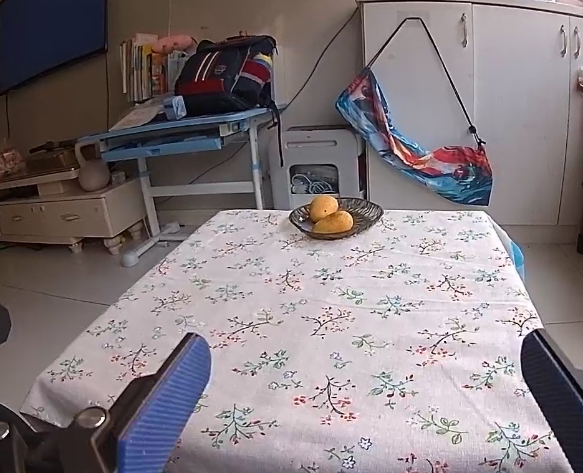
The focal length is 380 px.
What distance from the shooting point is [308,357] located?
33.7cm

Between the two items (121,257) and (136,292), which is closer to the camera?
(136,292)

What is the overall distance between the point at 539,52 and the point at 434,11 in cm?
42.2

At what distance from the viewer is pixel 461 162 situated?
1257 mm

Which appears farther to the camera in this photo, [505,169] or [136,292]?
[505,169]

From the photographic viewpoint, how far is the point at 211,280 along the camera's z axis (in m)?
0.498

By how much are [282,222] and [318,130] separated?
0.861m

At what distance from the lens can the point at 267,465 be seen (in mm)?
235

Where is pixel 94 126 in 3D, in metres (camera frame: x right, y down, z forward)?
(-1.156, -0.607, 1.932)

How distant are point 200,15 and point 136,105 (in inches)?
20.04

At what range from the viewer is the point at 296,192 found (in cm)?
153.6

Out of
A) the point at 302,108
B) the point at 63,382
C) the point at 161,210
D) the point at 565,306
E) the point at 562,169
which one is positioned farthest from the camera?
the point at 161,210

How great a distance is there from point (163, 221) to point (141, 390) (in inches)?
78.97

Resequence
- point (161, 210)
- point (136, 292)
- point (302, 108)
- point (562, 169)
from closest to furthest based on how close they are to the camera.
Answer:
point (136, 292) → point (562, 169) → point (302, 108) → point (161, 210)

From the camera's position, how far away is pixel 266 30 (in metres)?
1.524

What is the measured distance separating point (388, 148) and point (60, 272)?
159.6cm

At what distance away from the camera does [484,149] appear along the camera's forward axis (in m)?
1.268

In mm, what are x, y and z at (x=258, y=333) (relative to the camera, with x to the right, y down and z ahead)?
(-35, 98, 381)

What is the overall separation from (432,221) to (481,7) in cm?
101.9

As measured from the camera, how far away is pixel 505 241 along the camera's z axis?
23.20 inches

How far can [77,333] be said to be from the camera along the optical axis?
115.7 centimetres

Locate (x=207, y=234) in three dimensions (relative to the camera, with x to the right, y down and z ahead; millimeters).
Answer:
(-144, -3, 642)
